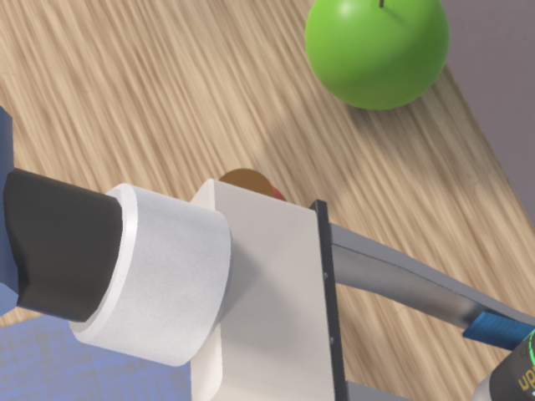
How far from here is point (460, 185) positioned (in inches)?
36.95

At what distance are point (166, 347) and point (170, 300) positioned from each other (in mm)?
23

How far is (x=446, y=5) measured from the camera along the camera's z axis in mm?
1731

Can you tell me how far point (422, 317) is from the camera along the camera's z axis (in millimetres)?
910

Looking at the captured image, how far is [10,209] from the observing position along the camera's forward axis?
0.628m

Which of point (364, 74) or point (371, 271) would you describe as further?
point (364, 74)

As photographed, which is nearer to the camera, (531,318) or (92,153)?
(531,318)

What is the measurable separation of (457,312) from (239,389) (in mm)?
146

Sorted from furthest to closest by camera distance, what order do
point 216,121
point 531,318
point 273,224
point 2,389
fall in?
point 216,121, point 2,389, point 531,318, point 273,224

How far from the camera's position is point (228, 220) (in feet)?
2.295

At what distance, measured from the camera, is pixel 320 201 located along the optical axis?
73.8 cm

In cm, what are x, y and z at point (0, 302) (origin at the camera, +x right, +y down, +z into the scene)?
(-10.0, 3.9, 63.4)

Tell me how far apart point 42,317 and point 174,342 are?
0.266m

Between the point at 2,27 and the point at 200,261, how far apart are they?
37.0cm

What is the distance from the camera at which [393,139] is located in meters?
0.949

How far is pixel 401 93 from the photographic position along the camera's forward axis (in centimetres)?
91.1

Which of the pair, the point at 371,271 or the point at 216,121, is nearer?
the point at 371,271

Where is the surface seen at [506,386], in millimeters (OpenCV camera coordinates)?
(105, 82, 741)

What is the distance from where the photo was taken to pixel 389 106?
92.3 centimetres

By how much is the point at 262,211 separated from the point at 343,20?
0.216m

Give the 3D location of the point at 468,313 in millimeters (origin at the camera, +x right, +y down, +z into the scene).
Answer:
(90, 51, 754)

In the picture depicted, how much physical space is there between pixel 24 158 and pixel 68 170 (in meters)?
0.026

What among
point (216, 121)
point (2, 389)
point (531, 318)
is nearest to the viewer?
point (531, 318)
